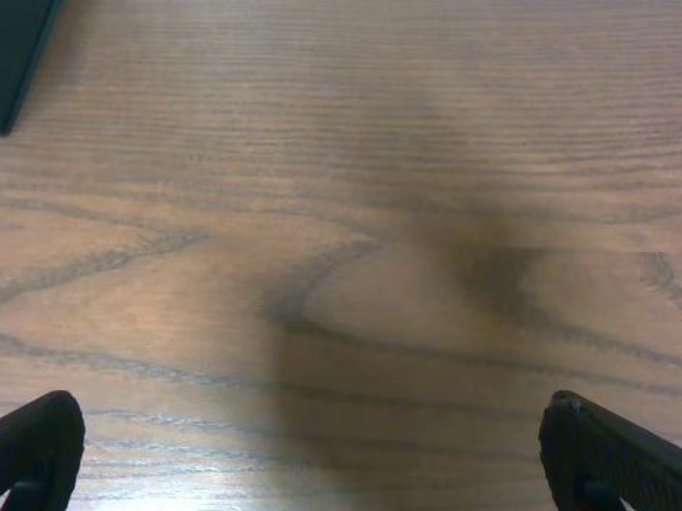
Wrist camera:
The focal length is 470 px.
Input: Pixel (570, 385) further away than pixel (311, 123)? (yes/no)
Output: no
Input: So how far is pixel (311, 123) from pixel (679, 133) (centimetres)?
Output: around 19.3 centimetres
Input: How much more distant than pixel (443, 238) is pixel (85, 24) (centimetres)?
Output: around 3.4 centimetres
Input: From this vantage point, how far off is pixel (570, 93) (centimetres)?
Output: around 26.3 centimetres
